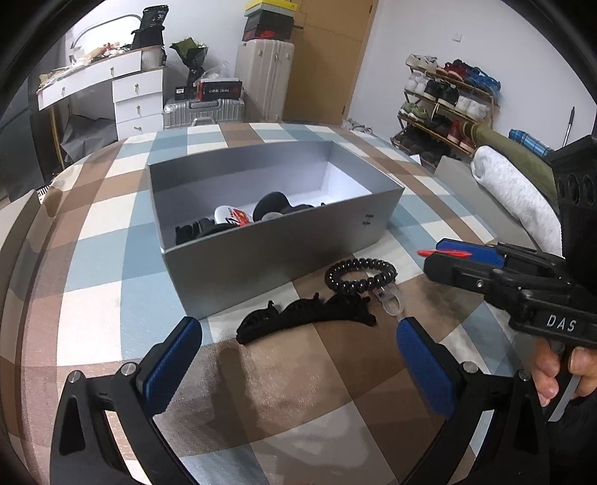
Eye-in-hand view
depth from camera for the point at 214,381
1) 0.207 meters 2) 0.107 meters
2
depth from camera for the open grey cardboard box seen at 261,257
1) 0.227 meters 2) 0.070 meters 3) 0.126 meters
3
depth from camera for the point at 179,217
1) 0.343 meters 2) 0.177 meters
2
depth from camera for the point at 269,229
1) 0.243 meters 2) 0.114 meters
2
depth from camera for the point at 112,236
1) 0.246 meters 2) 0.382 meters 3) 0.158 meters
3
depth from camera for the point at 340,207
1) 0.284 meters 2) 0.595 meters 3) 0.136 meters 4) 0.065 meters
3
